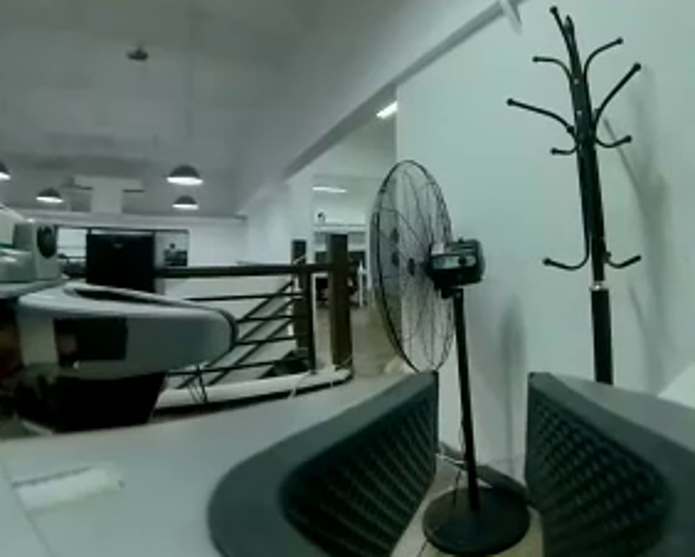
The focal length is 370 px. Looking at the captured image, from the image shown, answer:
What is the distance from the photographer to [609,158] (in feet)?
2.937

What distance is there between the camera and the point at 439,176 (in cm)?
173.5

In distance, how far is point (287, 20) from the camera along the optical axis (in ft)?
11.414

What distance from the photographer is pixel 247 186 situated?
5.787 metres

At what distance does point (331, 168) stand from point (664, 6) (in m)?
3.973

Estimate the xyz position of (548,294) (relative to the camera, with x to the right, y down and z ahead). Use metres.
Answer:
(0.680, 0.080, 1.177)

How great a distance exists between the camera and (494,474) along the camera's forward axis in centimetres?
151.3

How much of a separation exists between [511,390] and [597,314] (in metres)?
0.678

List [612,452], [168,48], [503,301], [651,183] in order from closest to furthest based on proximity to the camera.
1. [612,452]
2. [651,183]
3. [503,301]
4. [168,48]

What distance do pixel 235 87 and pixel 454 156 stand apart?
4372mm

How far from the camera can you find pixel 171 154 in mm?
5959

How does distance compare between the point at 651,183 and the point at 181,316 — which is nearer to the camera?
the point at 181,316

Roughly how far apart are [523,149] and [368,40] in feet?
5.826

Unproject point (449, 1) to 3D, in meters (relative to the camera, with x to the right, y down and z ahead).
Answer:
(0.432, -1.394, 1.510)

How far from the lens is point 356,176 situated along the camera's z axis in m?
4.432

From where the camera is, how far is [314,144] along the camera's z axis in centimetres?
344.0

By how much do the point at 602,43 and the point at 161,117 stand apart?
610.7 centimetres

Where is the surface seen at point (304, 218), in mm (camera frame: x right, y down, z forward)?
(-535, -717, 4661)

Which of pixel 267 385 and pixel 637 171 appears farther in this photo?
pixel 267 385

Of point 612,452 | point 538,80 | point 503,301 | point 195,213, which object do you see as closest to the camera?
point 612,452

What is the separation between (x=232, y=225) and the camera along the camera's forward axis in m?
6.075

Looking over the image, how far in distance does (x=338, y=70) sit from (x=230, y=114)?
10.913 feet

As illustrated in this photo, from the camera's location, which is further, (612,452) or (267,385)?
(267,385)
